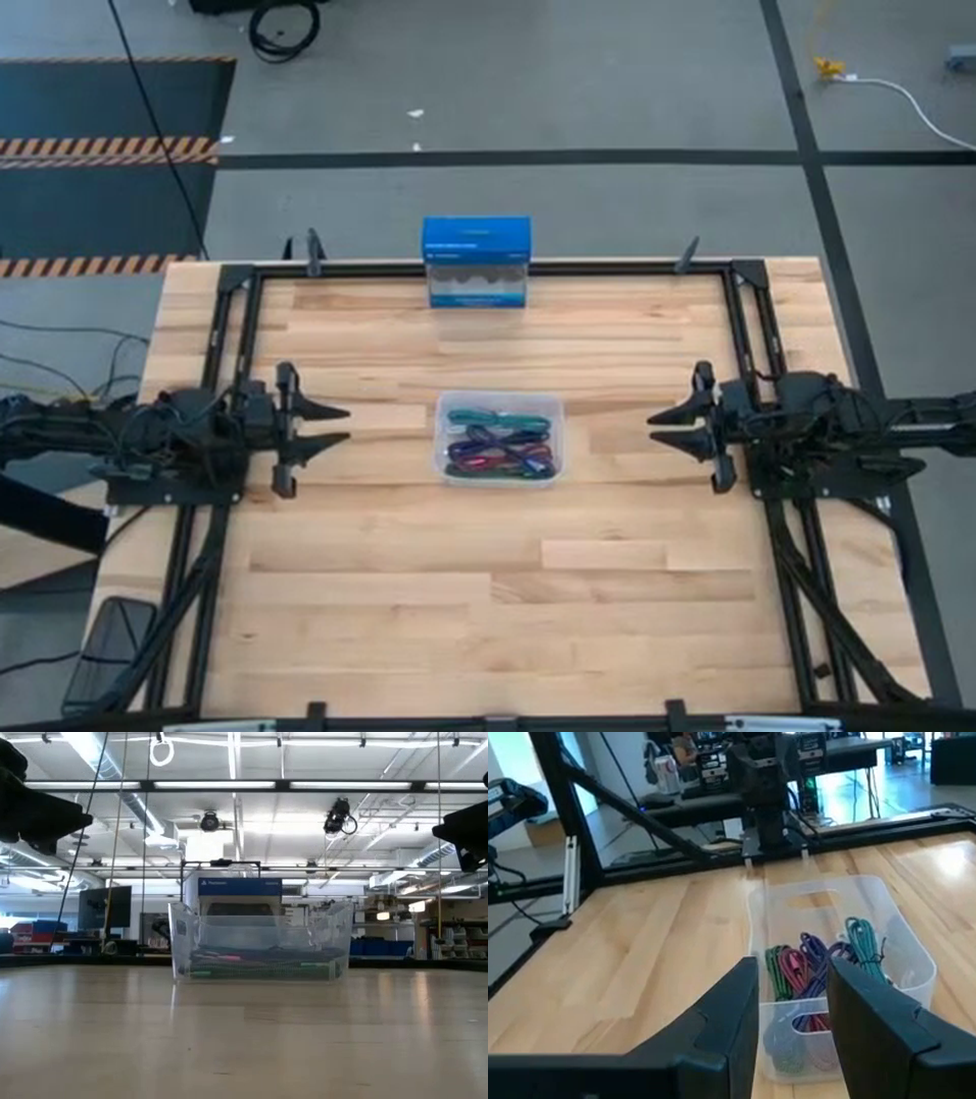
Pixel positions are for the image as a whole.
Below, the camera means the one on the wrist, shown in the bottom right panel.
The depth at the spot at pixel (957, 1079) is 4.8 centimetres.
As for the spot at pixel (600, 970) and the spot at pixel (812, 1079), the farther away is the spot at pixel (600, 970).
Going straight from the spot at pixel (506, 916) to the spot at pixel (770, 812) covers 57.1 centimetres.
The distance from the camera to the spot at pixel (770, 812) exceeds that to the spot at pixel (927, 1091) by 66.0 centimetres.
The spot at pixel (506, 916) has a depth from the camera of 82.8 centimetres.
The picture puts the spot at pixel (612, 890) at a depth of 76.7 centimetres.
